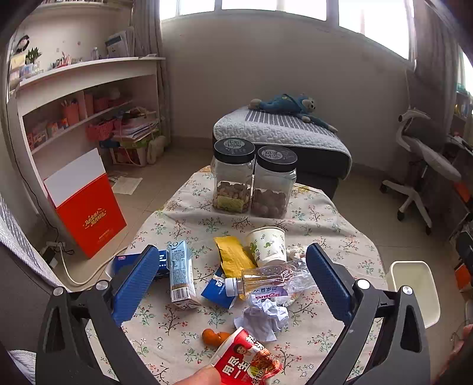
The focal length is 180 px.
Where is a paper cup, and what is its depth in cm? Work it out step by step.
Location: (266, 242)
Opposite edges: (249, 248), (285, 243)
Apparent span = sqrt((285 - 249)^2 + (248 - 243)^2) = 36 px
Actual span ≈ 7.1 cm
Distance from the camera = focal length * actual span / apparent span = 180 * 7.1 / 36 = 35.5 cm
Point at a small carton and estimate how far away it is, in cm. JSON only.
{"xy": [181, 278], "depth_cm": 25.9}
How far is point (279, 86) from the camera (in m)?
1.023
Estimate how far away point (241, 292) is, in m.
0.255
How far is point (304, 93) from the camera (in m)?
1.012
